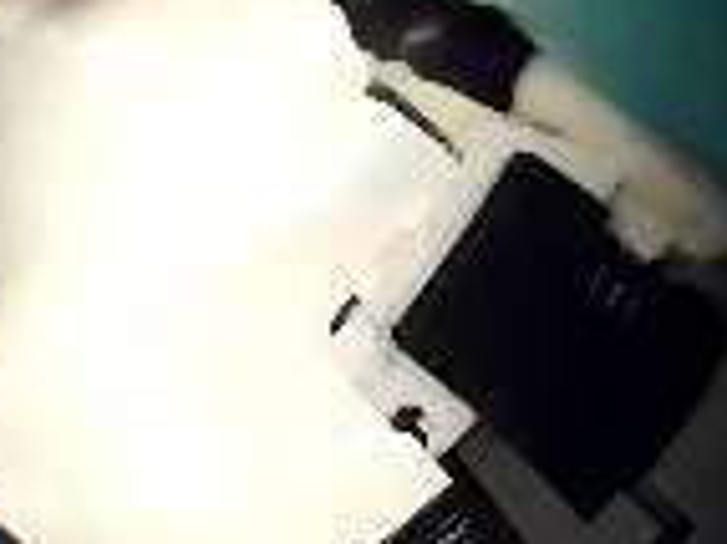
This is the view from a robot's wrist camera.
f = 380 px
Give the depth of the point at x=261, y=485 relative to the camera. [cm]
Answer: 17.7 cm
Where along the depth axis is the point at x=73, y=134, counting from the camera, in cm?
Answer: 15.6 cm
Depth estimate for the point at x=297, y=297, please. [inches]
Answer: 6.2 in
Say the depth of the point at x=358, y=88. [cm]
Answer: 13.9 cm
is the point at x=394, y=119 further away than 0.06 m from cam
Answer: yes
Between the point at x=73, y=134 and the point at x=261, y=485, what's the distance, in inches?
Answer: 8.5 in
